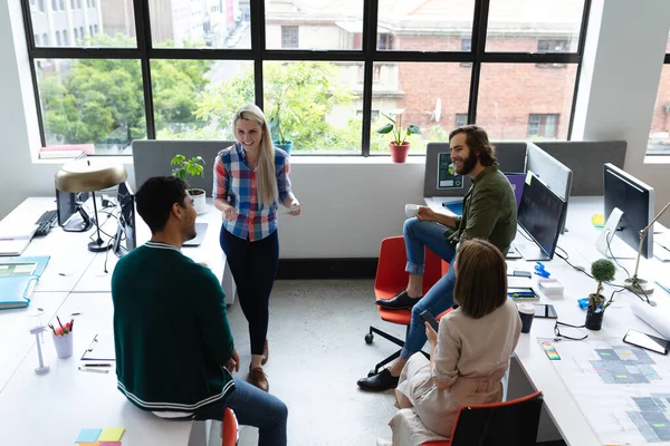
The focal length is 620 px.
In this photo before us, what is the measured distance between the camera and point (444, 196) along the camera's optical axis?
14.8ft

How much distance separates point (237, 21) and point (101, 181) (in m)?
1.94

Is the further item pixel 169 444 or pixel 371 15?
pixel 371 15

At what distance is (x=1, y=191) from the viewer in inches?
175

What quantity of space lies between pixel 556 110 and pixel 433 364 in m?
3.02

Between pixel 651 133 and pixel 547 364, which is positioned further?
pixel 651 133

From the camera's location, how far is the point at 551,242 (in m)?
3.30

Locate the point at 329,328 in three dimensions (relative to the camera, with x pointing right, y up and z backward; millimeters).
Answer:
(-33, -698, -4074)

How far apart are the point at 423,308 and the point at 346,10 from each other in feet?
7.69

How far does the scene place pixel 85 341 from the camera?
258 centimetres

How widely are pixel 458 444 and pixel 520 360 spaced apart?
0.54 meters

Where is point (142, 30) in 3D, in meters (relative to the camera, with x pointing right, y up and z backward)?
(-1.35, 1.35, -4.32)

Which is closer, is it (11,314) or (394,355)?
(11,314)

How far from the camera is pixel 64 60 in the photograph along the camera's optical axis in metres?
4.39

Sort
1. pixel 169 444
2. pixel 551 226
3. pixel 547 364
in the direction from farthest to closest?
pixel 551 226
pixel 547 364
pixel 169 444

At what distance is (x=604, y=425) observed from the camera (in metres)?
2.11

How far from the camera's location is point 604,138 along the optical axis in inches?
181

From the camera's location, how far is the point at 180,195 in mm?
2023

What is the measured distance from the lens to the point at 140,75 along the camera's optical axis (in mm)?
4434

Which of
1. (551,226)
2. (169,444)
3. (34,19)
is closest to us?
(169,444)

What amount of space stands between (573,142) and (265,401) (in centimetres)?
315

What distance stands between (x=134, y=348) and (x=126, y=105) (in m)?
2.91

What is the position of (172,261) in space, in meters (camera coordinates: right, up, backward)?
(-0.51, -0.12, -1.93)
